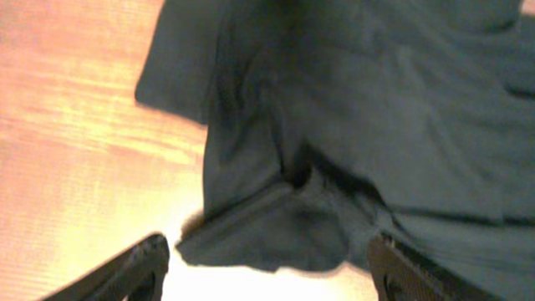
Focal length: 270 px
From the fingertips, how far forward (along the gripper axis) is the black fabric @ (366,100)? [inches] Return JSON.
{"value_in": 7.3}
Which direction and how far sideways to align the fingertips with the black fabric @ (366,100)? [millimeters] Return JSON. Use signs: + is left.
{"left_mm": -94}
